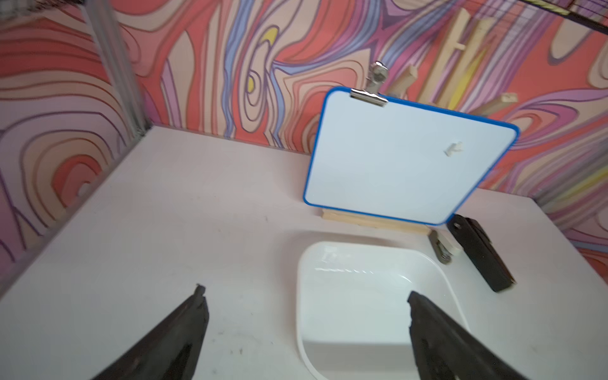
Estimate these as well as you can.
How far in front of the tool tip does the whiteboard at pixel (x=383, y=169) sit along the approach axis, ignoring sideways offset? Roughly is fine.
Close to 278mm.
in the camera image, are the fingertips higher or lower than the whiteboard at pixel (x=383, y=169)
In the camera image, the fingertips appear lower than the whiteboard at pixel (x=383, y=169).
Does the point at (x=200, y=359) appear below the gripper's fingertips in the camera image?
Yes.
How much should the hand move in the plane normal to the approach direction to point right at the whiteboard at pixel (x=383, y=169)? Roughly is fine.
Move the gripper 136mm to the right and 53mm down.
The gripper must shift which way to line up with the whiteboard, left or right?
I'm going with right.
